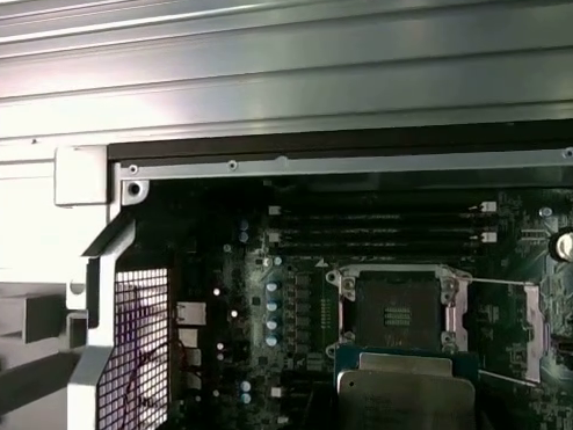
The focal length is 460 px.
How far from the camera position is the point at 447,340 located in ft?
1.02

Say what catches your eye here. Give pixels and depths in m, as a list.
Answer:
- cpu (405, 428): 0.116 m

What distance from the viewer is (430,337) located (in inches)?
12.30

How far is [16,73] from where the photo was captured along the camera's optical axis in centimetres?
41.7

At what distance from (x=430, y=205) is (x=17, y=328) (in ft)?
1.18

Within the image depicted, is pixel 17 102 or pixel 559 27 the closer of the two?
pixel 559 27

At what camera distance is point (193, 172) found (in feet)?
0.68

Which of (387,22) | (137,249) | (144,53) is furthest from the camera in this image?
(144,53)

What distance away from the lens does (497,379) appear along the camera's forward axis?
305 mm

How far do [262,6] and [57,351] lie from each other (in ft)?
1.11

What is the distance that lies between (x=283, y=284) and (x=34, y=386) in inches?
8.00

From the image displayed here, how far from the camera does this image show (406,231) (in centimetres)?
32.4

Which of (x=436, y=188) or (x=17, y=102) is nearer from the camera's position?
(x=436, y=188)

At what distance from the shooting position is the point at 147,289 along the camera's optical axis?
281 millimetres

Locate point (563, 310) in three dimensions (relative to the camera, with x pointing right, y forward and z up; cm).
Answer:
(17.8, 30.2, -6.2)

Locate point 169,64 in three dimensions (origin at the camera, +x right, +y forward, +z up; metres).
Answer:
(-0.099, 0.390, 0.128)

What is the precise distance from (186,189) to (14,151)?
25.8 cm

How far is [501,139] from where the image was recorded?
0.18 meters
